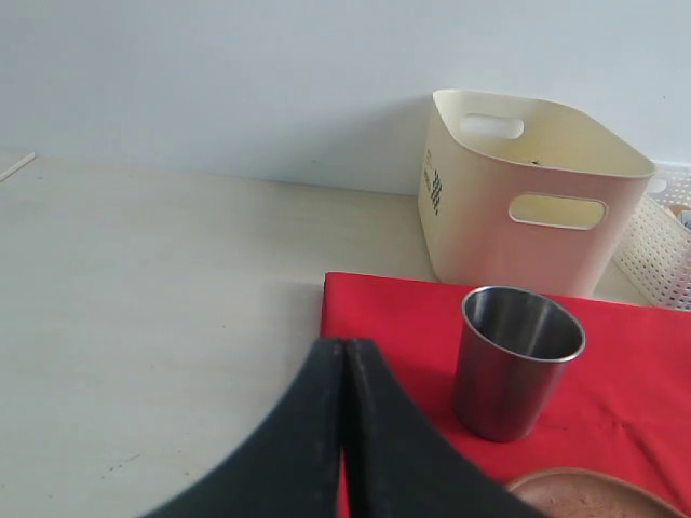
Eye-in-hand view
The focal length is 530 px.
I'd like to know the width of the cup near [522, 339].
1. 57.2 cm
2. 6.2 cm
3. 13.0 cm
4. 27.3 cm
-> 2.
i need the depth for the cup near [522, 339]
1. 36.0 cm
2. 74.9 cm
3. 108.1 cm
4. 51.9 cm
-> 1.
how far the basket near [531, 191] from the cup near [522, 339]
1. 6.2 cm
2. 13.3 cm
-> 2.
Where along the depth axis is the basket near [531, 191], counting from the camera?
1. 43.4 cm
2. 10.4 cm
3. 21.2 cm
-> 1.
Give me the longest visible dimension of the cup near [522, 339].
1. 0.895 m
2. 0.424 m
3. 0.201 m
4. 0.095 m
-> 4.
